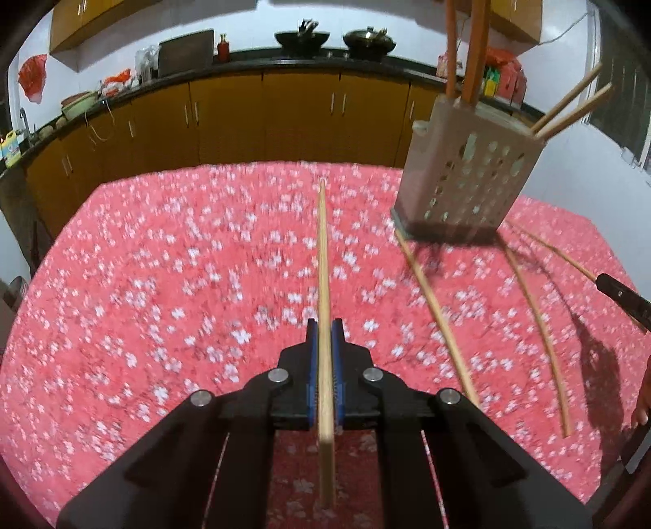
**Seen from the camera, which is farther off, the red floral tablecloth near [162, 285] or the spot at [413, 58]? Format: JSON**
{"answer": "spot at [413, 58]"}

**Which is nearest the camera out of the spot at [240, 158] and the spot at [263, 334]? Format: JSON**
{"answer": "spot at [263, 334]"}

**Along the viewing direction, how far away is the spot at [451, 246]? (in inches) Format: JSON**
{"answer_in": 9.5}

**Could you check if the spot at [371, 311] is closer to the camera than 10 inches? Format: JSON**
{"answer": true}

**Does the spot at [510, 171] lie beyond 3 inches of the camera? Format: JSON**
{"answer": true}

